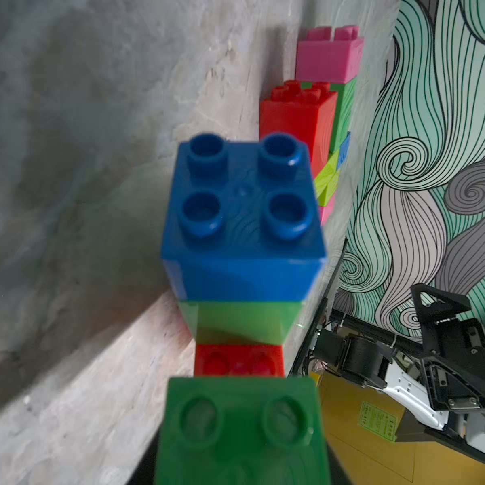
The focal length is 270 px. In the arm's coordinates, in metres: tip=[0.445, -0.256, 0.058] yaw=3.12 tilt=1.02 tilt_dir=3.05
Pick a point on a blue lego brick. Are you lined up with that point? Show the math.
Blue lego brick: at (242, 235)
Where the gripper would land if it went straight down: (144, 343)
Offset right in the image ≈ -0.005 m, ignoring height (the point only appears right of the landing spot because of the viewpoint)
Offset up in the image ≈ 0.065 m
Image right, in the arm's axes = (cos(yaw), sin(yaw)) = (cos(3.12), sin(3.12)) = (-1.000, 0.022)
Image up, in the arm's axes = (-sin(yaw), cos(yaw)) = (-0.022, -1.000)
Move = offset right × image right + offset up × image up = -0.005 × (-1.000, 0.022) + 0.065 × (-0.022, -1.000) = (0.004, -0.065) m
Goal = tip + move = (0.445, -0.256) + (0.004, -0.065) = (0.449, -0.321) m
Distance to move = √(0.004² + (-0.065)²) = 0.065 m
Lined up (within 0.02 m)? 0.065 ≥ 0.02, so no
